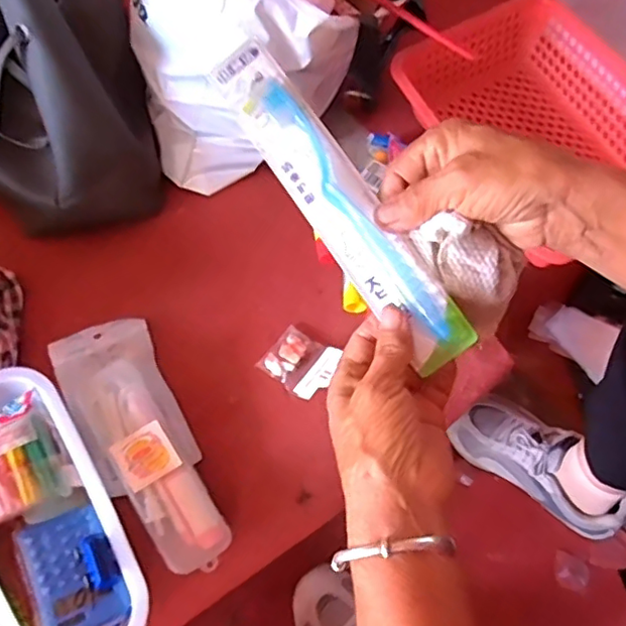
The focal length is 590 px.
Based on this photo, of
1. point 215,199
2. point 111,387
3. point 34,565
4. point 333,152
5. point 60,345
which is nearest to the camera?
point 333,152

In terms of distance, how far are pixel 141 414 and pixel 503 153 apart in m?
0.425

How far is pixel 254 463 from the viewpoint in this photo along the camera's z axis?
0.608 meters

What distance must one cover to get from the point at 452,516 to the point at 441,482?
478 mm

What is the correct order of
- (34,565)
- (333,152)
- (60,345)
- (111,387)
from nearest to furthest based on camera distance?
(333,152) → (34,565) → (111,387) → (60,345)

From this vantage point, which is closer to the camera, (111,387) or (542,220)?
(542,220)

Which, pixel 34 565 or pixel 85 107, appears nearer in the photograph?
pixel 34 565

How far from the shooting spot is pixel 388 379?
0.998ft

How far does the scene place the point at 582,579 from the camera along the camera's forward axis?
0.664m

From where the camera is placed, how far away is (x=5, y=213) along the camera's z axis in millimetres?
761

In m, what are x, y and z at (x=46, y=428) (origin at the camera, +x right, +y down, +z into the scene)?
(-0.245, 0.109, 0.562)

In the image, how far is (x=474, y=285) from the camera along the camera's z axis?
33.6 centimetres

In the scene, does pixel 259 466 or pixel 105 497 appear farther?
pixel 259 466

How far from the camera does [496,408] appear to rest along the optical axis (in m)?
0.726

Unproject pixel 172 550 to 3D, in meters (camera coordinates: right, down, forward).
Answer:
(-0.129, 0.221, 0.543)

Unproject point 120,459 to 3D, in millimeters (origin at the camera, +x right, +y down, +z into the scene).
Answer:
(-181, 139, 566)

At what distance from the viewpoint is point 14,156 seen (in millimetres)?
657

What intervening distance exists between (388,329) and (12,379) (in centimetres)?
42.3

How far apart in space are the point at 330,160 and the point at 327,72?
1.116ft

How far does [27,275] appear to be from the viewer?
728 millimetres

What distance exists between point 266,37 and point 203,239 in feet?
0.788

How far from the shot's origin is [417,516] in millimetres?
280

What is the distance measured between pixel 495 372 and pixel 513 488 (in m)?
0.178
